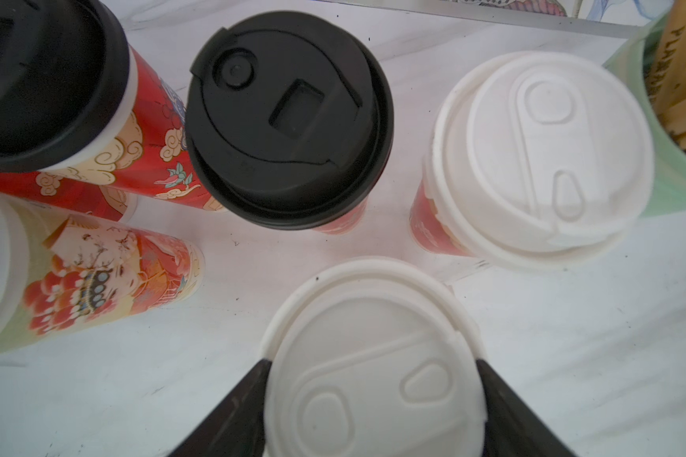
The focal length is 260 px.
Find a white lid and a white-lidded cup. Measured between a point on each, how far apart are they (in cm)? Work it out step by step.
White lid: pixel (372, 342), depth: about 8.7 cm
White-lidded cup: pixel (538, 183), depth: about 9.6 cm
Difference across the image: about 7.8 cm
Depth difference = 9.6 - 8.7 = 0.9 cm
Straight-line distance = sqrt(difference across the image^2 + depth difference^2) = sqrt(7.8^2 + 0.9^2) = 7.9 cm
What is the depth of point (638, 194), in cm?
9.2
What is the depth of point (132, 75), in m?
0.127
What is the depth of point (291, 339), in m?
0.088
